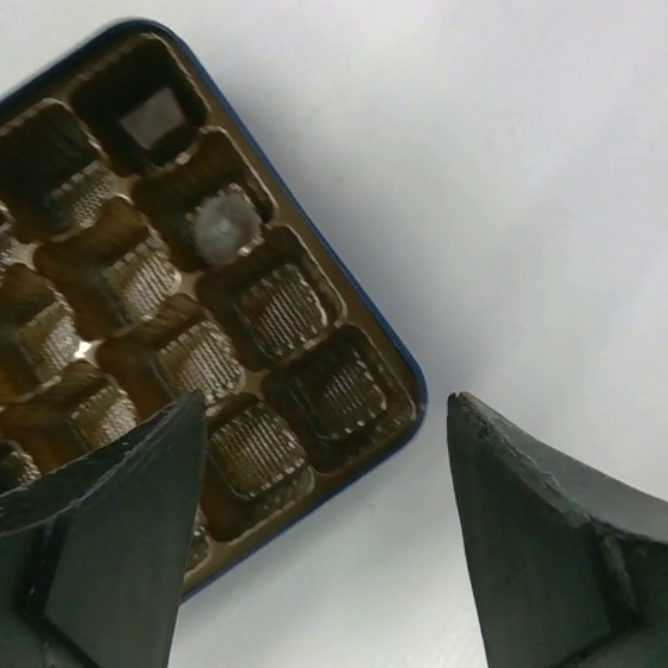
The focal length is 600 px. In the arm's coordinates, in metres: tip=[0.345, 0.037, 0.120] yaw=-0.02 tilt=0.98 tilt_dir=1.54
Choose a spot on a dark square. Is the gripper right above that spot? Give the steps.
Dark square: pixel (152, 116)
Where the gripper would land: (325, 398)
Gap right in the picture ≈ -0.069 m
Gap up in the picture ≈ 0.113 m
Picture right, in the arm's axes = (cos(yaw), sin(yaw)) = (cos(-0.02), sin(-0.02)) = (1.000, -0.020)
Picture up, in the arm's axes = (-sin(yaw), cos(yaw)) = (0.020, 1.000)
Move = gap right × picture right + gap up × picture up = -0.069 × (1.000, -0.020) + 0.113 × (0.020, 1.000) = (-0.067, 0.114) m
Goal = tip + move = (0.345, 0.037) + (-0.067, 0.114) = (0.278, 0.151) m
Length of the move = √((-0.067)² + 0.114²) = 0.132 m
Lined up (within 0.02 m)? 0.132 ≥ 0.02, so no
